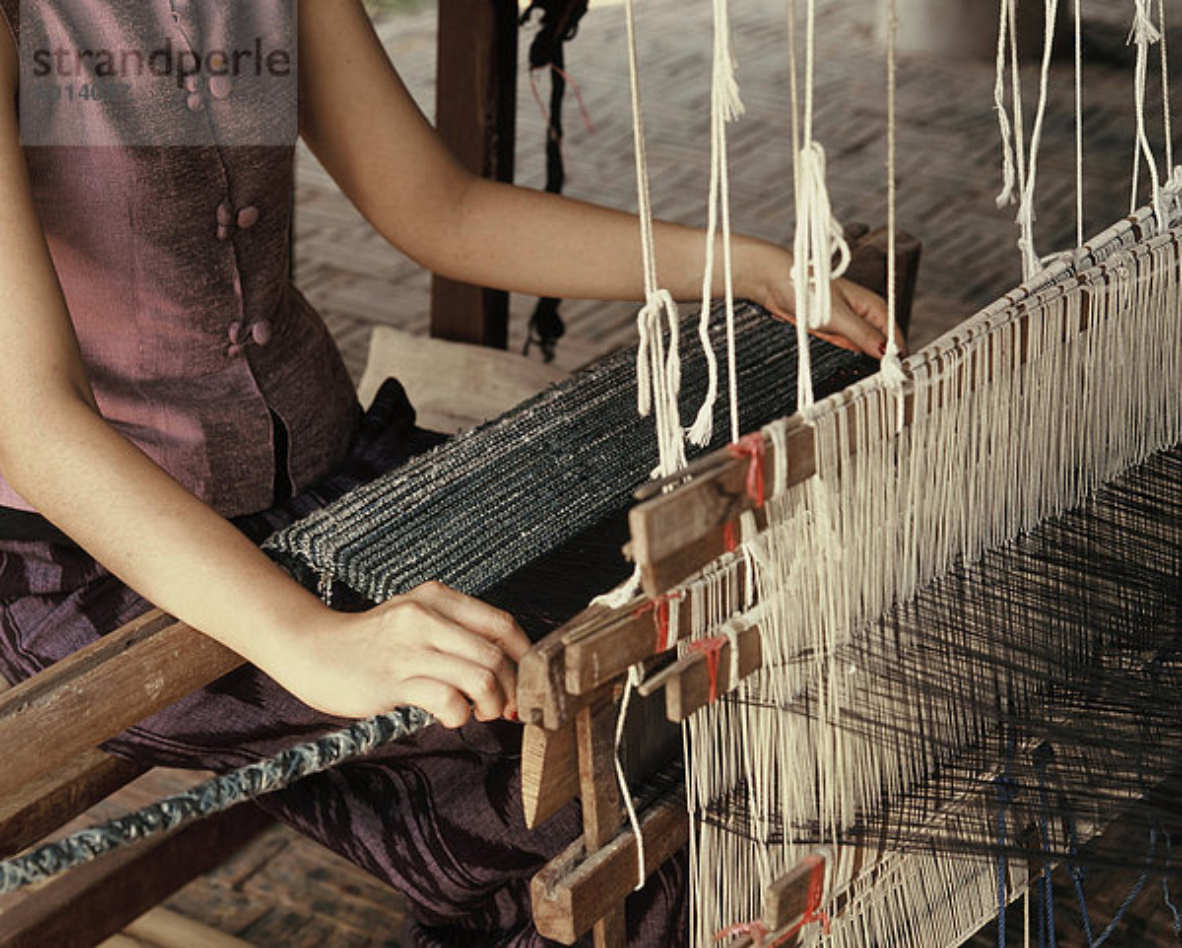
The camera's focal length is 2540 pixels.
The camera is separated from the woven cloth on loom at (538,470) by 1.90 m.
